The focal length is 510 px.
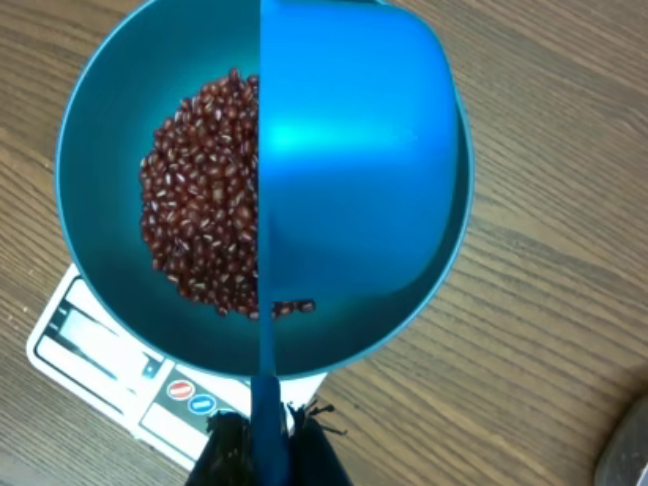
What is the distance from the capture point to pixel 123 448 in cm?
29.2

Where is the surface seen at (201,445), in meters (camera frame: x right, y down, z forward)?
(-0.069, 0.114, 0.279)

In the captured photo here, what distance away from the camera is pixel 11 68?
29.8 centimetres

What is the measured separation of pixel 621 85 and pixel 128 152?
0.29 metres

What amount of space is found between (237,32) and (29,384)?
233mm

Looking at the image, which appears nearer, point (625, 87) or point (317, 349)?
point (317, 349)

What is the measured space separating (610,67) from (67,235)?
316mm

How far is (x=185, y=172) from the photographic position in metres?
0.24

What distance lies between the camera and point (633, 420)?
294 mm

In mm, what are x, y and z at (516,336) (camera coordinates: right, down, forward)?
(113, 55, 308)

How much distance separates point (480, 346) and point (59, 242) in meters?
0.26

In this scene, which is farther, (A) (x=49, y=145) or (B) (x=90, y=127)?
(A) (x=49, y=145)

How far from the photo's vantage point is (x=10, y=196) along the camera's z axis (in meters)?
0.29

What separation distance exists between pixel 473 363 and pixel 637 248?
119mm

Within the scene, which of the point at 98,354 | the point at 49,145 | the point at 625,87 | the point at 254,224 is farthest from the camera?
the point at 625,87

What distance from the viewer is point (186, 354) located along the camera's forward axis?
0.663 feet

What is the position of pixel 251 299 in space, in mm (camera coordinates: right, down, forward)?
(-35, 27, 247)

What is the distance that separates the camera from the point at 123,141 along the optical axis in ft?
0.79

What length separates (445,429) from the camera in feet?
1.00

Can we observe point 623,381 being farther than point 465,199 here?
Yes

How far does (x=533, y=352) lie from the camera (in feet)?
1.01

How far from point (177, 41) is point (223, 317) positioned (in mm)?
129

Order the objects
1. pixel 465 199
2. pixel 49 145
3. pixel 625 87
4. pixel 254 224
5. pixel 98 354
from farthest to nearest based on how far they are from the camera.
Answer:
pixel 625 87 > pixel 49 145 > pixel 98 354 > pixel 254 224 > pixel 465 199
